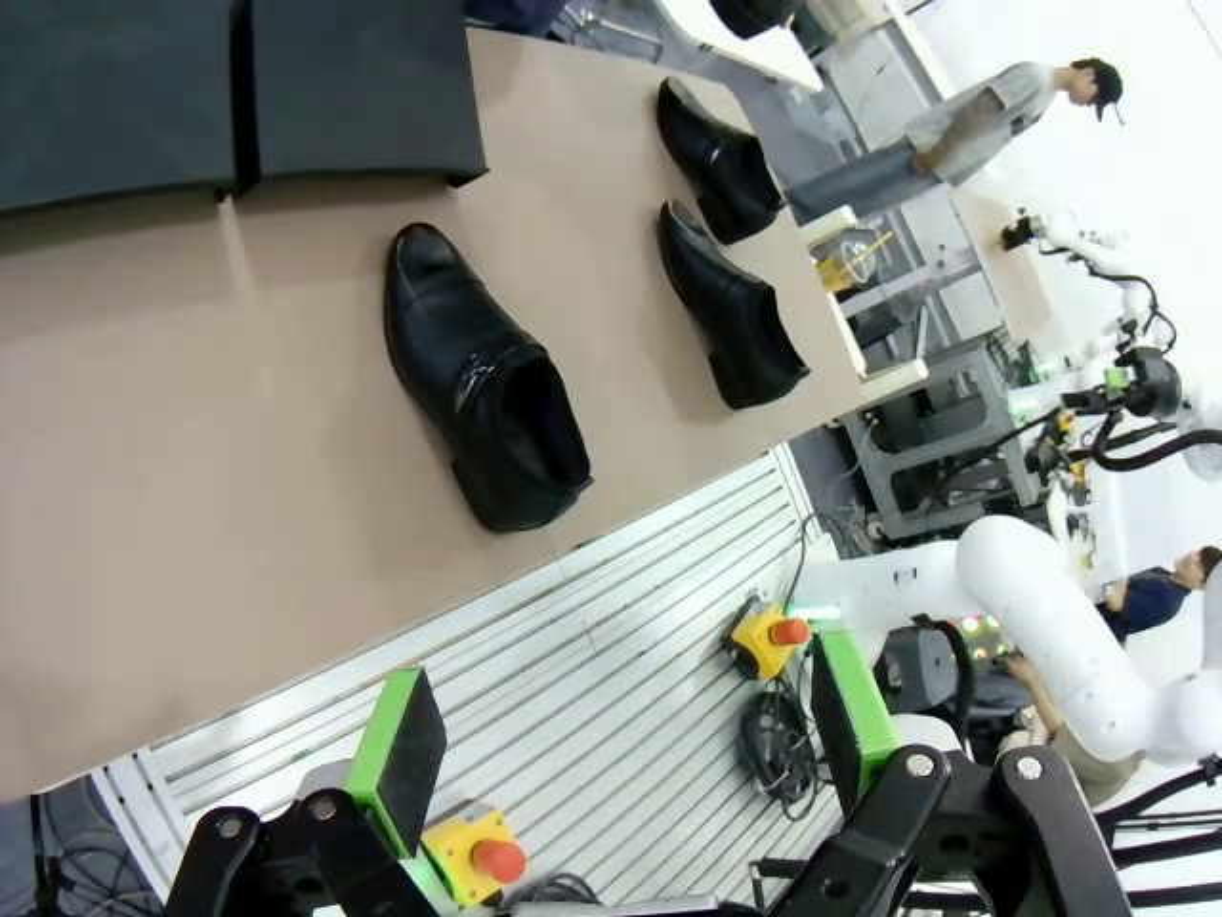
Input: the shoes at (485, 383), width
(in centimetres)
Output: 10.5 cm
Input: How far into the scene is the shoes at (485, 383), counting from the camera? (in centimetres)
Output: 49.4 cm
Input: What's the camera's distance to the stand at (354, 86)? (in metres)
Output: 0.468 m
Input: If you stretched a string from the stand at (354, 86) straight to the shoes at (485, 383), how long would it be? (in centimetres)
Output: 27.0 cm
